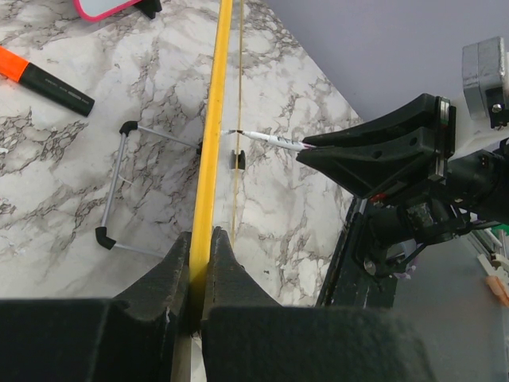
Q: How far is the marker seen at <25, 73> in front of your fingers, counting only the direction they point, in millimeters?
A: Roughly 235mm.
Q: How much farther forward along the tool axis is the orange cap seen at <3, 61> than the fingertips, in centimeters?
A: 23.8cm along the approach axis.
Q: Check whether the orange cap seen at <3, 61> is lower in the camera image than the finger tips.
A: No.
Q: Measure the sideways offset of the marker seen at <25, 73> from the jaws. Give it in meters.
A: Something like 0.186m to the left.
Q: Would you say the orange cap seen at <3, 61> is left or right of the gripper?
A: left
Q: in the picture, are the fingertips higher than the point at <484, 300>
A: Yes.
